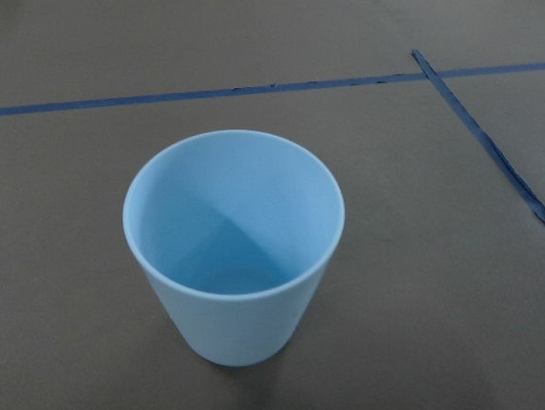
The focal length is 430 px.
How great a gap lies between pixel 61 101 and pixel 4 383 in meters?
0.209

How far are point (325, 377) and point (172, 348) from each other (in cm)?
7.2

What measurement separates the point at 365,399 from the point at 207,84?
0.254m

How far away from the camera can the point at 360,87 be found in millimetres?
350

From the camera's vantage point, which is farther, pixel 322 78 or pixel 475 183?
pixel 322 78

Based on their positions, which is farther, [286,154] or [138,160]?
[138,160]

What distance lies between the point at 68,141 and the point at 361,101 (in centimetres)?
21.4

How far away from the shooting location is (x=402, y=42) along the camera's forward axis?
15.76 inches

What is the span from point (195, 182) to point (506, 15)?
42.0 centimetres

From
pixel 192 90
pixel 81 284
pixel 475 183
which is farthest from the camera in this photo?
pixel 192 90

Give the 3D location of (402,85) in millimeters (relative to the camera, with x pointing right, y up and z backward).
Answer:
(105, 96, -354)

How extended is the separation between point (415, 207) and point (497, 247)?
0.050 meters

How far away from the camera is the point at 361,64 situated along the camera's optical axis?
373 millimetres

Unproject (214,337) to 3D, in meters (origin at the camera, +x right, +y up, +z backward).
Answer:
(-0.022, -0.050, -0.162)

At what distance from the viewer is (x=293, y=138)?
1.002ft

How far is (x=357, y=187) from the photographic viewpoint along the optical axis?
0.906 feet

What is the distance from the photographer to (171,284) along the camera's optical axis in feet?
0.434

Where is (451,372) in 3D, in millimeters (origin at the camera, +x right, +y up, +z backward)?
(83, -77, -201)

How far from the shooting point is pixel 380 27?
41.8 cm

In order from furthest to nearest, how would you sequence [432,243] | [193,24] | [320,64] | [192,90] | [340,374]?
1. [193,24]
2. [320,64]
3. [192,90]
4. [432,243]
5. [340,374]

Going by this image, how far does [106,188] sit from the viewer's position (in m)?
0.267

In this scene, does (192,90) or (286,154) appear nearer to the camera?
(286,154)

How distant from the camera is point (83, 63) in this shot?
357 millimetres
